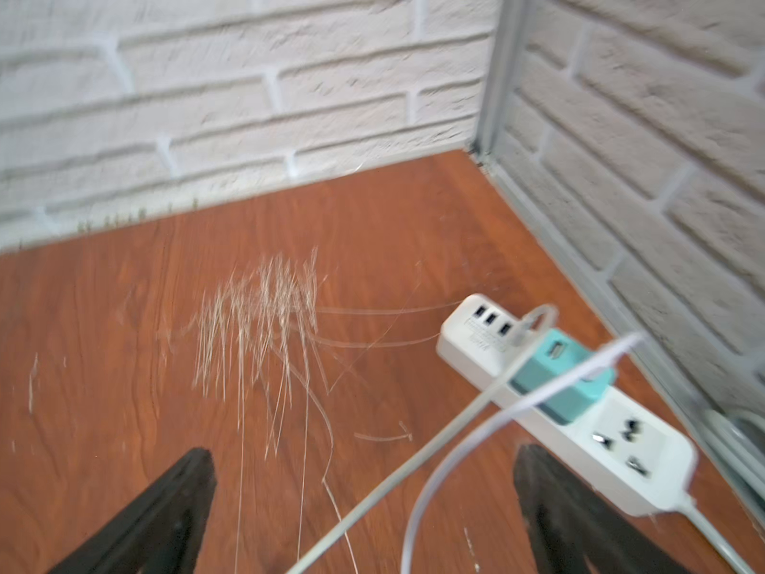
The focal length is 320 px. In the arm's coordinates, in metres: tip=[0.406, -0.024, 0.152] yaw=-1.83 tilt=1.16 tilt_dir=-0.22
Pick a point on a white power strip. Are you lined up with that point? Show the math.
White power strip: at (620, 447)
Spot straight below the gripper: (385, 520)
Offset right in the picture: about 0.144 m
Offset up in the picture: about 0.032 m
Picture right, in the arm's axes = (cos(yaw), sin(yaw)) = (cos(-1.83), sin(-1.83)) = (-0.256, -0.967)
Picture up, in the arm's axes = (-sin(yaw), cos(yaw)) = (0.967, -0.256)
Move = offset right * picture right + offset up * picture up = 0.144 * (-0.256, -0.967) + 0.032 * (0.967, -0.256) = (-0.006, -0.147) m
Target = tip + move = (0.406, -0.024) + (-0.006, -0.147) = (0.400, -0.171) m
Length of the move = sqrt((-0.006)^2 + (-0.147)^2) = 0.147 m
Lined up (within 0.02 m)? 0.147 >= 0.02, so no
